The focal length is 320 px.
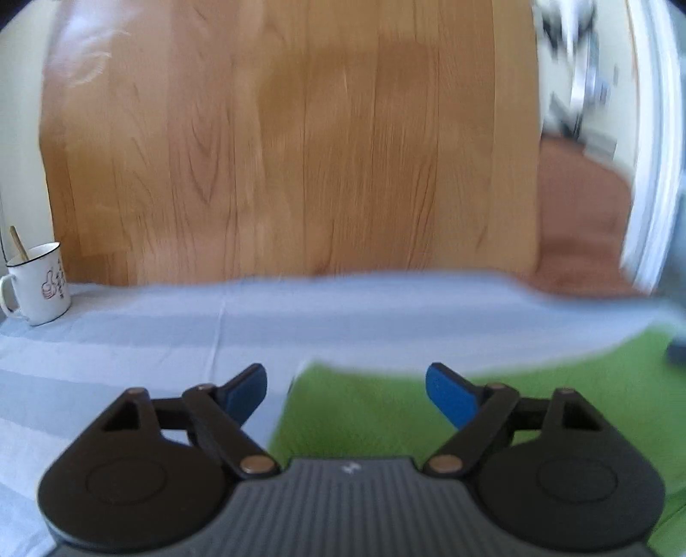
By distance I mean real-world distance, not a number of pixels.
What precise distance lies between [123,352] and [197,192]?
216 millimetres

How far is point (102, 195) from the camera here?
31.7cm

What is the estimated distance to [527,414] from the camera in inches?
3.24

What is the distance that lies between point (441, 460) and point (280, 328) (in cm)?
24.3

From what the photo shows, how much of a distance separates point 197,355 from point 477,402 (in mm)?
221

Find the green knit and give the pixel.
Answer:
(386, 411)

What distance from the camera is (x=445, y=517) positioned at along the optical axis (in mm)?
44

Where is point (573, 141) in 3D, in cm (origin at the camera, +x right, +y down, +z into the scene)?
(37.2, -25.8, 39.4)

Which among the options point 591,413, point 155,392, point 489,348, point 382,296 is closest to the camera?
point 591,413

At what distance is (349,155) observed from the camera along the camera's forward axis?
1.196 ft

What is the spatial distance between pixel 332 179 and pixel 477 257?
234mm

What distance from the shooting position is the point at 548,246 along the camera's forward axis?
44.4cm

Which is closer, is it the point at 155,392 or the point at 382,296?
the point at 155,392

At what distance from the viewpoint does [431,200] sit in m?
0.402

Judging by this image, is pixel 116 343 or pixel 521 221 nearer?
pixel 116 343

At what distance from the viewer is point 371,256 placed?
1.376 ft

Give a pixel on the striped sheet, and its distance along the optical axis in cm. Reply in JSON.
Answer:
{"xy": [150, 339], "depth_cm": 25.4}

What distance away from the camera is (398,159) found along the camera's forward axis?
375mm

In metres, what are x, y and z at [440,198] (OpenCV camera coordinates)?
(0.120, -0.129, 0.402)
